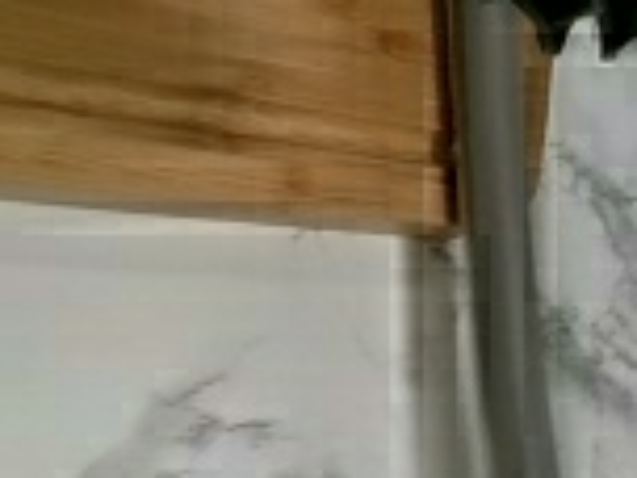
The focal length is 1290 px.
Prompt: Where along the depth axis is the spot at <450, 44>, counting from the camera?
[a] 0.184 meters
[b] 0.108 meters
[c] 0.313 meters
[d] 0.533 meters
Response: [c]

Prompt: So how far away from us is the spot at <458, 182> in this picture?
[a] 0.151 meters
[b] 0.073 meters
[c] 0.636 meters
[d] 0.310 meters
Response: [d]

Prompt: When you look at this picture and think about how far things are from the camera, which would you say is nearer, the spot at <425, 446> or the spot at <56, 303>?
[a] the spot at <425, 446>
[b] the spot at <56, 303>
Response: [b]

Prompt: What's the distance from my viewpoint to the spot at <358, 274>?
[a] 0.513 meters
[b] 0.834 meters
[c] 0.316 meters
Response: [c]

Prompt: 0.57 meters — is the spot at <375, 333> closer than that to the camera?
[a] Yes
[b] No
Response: [a]

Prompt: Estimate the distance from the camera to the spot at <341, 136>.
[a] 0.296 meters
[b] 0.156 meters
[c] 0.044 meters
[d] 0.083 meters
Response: [a]

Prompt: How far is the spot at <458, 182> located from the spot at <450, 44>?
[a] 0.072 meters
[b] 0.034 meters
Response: [b]

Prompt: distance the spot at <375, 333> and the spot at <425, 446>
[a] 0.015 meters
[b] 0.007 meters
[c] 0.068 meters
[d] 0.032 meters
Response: [d]

